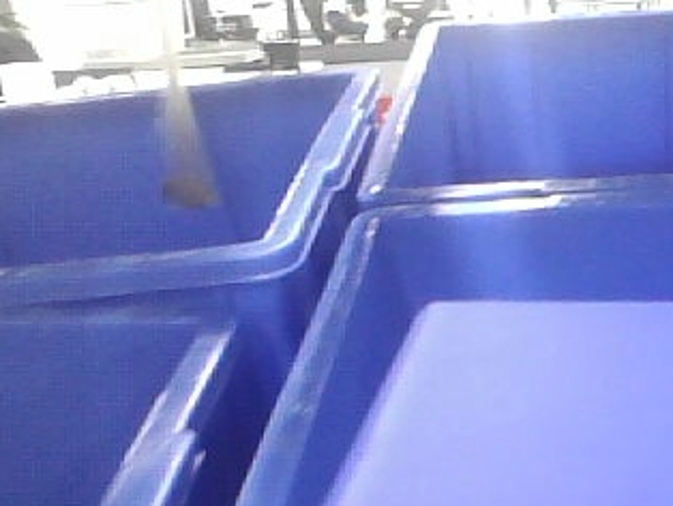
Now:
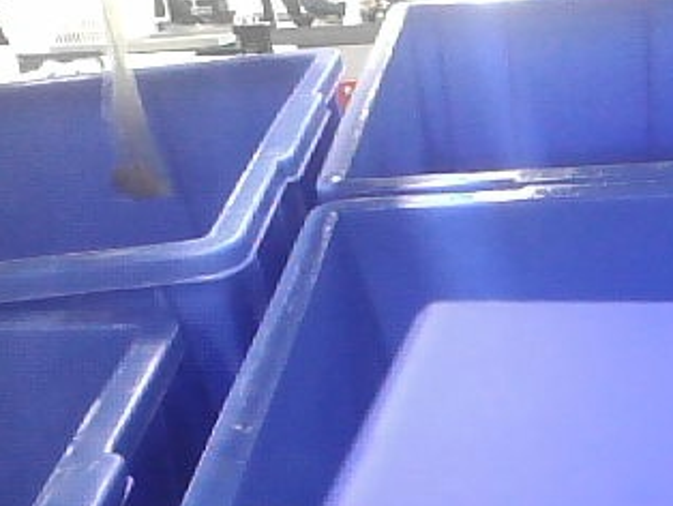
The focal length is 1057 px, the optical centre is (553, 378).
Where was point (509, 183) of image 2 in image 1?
[535, 192]
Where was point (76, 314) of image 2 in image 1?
[142, 310]
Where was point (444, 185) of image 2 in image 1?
[475, 194]
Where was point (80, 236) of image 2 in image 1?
[130, 242]
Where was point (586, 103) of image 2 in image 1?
[607, 118]
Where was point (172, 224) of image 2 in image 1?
[216, 231]
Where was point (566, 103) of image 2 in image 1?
[588, 118]
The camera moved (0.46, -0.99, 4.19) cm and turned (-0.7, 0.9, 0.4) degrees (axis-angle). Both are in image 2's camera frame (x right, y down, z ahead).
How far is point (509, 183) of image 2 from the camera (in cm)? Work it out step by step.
In image 1: (535, 192)
Lens distortion: small
Without the rotation = (535, 192) rotated by (0.7, -0.9, -0.4) degrees = (517, 179)
Parallax in x = 517 − 509 = 8 px, too small to triangulate
Depth ≈ 60.7 cm
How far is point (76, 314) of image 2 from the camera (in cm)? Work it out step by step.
In image 1: (142, 310)
Lens distortion: small
Without the rotation = (142, 310) rotated by (0.7, -0.9, -0.4) degrees = (122, 300)
Parallax in x = 122 − 76 = 46 px
Pixels from centre = 122 − 553 = -431 px
Depth = (focal length × move right − pixels from centre × move ahead) / parallax = (1057 × 0.46 − (-431) × 4.19) / 46 = (486.22 − (-1805.89)) / 46 = 2292.11 / 46 = 49.8 cm
